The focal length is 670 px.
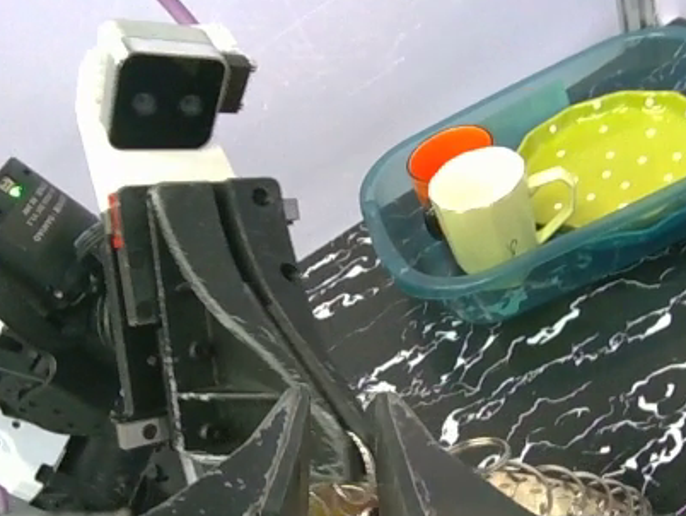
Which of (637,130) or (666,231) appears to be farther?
(637,130)

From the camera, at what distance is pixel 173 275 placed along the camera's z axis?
24.0 centimetres

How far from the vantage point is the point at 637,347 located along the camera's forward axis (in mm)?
523

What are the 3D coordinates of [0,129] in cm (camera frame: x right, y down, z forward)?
(-33.2, -12.4, 66.0)

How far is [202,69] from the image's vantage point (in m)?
0.248

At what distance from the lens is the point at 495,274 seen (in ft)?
1.743

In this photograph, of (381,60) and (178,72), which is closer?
(178,72)

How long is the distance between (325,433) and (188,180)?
11.9 cm

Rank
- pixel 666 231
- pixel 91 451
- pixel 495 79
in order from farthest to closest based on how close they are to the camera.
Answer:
pixel 495 79 → pixel 666 231 → pixel 91 451

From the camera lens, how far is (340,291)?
721 millimetres

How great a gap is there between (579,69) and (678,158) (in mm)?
156

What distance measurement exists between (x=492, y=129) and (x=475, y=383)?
0.929 feet

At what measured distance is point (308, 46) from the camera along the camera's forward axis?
0.739 metres

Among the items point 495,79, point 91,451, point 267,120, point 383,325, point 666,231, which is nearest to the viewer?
point 91,451

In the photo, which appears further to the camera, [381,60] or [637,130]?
[381,60]

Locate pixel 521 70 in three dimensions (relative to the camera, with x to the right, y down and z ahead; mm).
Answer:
(223, -233, 855)

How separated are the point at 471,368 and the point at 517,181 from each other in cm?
16.2

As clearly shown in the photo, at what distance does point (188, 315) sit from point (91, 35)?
19.92 inches

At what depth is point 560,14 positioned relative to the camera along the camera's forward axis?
0.837m

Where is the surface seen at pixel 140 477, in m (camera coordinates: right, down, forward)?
(-0.158, 0.171, 0.508)

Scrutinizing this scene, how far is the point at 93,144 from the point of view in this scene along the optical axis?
25.4 centimetres

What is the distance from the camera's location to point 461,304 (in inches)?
23.52

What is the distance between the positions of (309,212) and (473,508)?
76.6 cm
